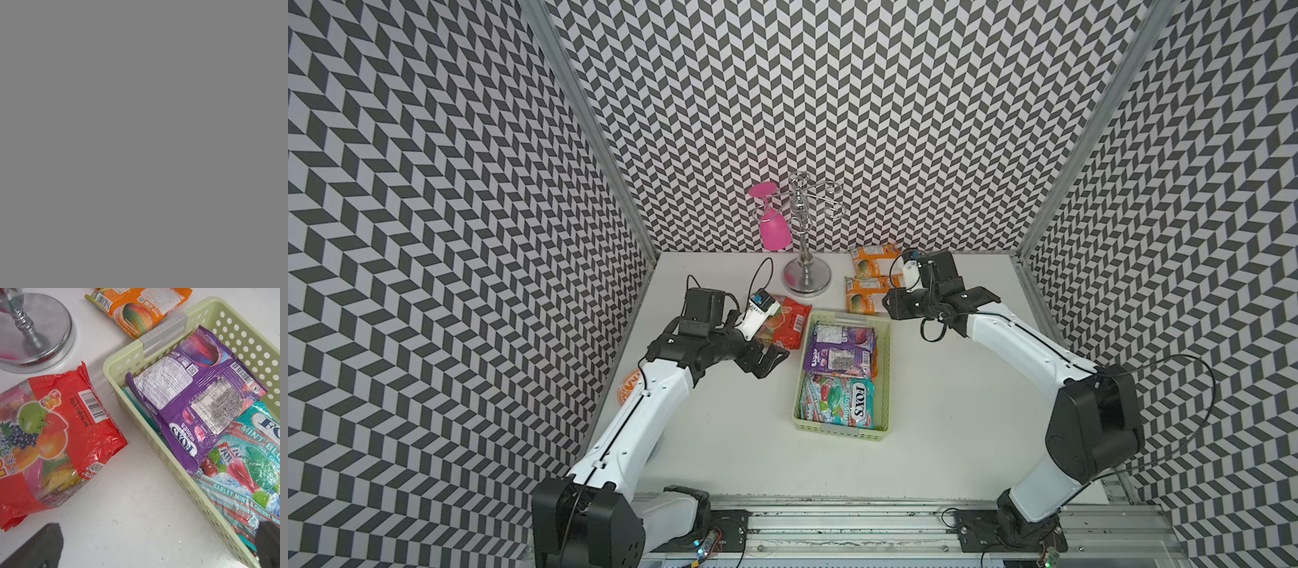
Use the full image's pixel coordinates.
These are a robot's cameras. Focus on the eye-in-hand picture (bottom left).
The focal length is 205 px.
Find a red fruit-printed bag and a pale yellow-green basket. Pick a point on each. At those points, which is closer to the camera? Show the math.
Red fruit-printed bag: pixel (42, 442), depth: about 24.2 cm
Pale yellow-green basket: pixel (213, 310), depth: about 32.3 cm
Depths: 24.2 < 32.3
Answer: red fruit-printed bag
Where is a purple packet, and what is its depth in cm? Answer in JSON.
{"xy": [196, 401], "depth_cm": 25.6}
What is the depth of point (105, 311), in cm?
36.4
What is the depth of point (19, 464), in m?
0.233
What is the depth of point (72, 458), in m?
0.238
